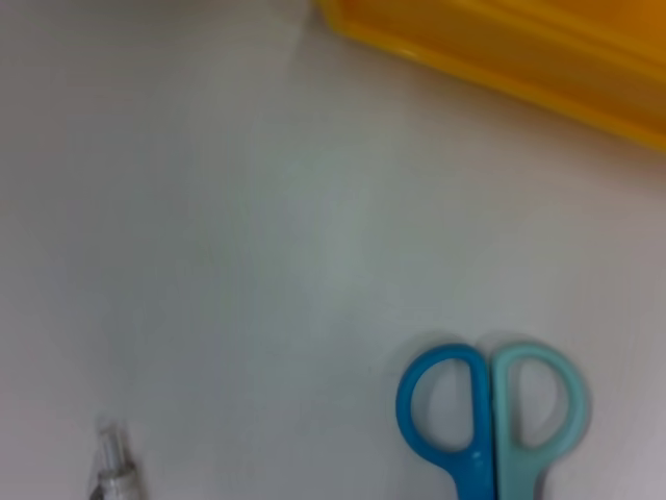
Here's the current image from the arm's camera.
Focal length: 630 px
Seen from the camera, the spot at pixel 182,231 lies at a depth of 19.0 cm.
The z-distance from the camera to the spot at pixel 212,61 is 19.2 cm.
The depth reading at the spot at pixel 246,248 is 19.0 cm.
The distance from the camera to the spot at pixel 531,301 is 18.5 cm.
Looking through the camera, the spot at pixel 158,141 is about 19.2 cm away.
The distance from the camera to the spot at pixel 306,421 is 18.7 cm.
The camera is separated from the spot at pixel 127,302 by 19.0 cm.
